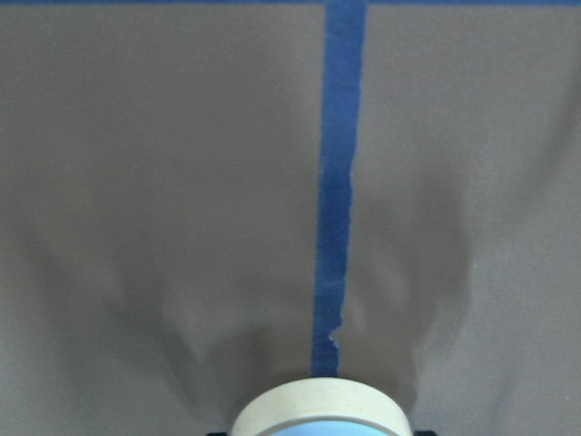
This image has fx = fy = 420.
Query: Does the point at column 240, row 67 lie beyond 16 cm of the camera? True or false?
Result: false
